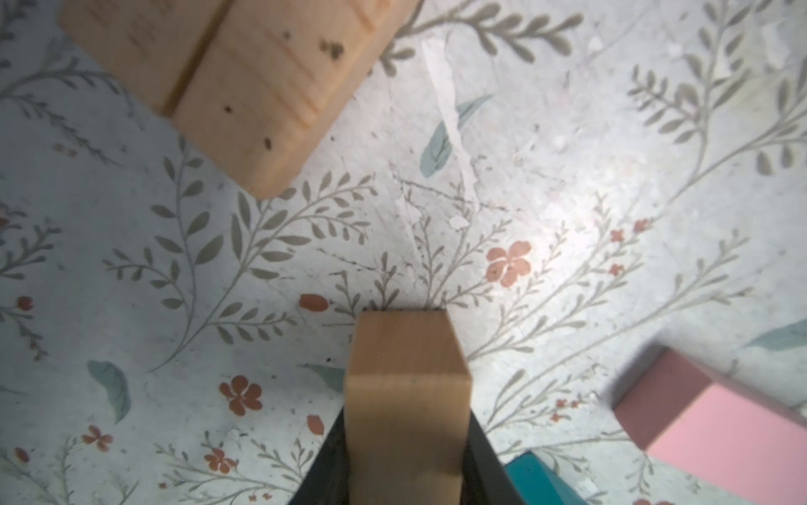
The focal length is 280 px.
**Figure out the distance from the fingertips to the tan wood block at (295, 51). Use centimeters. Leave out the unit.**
9.9

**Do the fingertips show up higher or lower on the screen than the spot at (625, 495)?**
higher

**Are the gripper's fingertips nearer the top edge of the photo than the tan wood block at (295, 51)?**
no

